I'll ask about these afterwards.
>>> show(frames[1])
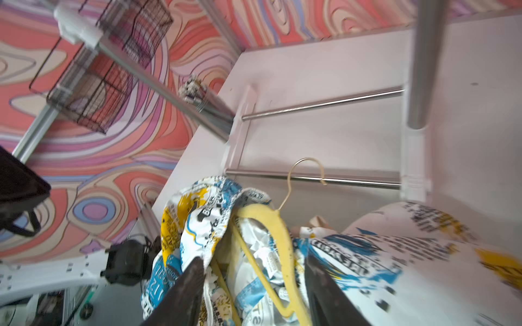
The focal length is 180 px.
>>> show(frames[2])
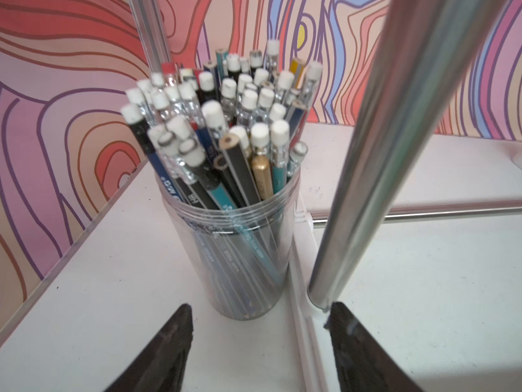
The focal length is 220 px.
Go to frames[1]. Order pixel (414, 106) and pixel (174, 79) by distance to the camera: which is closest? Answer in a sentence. Pixel (414, 106) and pixel (174, 79) differ in depth, and the closer of them is pixel (414, 106).
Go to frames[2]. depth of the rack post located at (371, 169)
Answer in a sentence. The rack post located at (371, 169) lies at roughly 8 cm from the camera.
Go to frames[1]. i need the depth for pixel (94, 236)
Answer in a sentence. Pixel (94, 236) lies at roughly 67 cm from the camera.
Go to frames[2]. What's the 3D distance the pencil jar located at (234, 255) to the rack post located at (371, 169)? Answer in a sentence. As the crow flies, the pencil jar located at (234, 255) to the rack post located at (371, 169) is 9 cm.
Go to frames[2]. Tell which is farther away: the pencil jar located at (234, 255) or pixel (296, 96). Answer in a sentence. Of the pencil jar located at (234, 255) and pixel (296, 96), the one with the larger depth is the pencil jar located at (234, 255).
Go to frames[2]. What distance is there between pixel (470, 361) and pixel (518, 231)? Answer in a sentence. From pixel (470, 361) to pixel (518, 231) it is 19 cm.
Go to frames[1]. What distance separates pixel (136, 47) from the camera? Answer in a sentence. From the lens, pixel (136, 47) is about 58 cm away.
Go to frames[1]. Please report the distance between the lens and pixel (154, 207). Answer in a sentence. From where the picture was taken, pixel (154, 207) is about 70 cm away.
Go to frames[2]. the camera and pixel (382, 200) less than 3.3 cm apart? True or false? False
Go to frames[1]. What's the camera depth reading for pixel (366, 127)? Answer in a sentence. The camera sees pixel (366, 127) at a depth of 36 cm.
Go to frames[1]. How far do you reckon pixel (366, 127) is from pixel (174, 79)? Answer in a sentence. The Euclidean distance from pixel (366, 127) to pixel (174, 79) measures 66 cm.
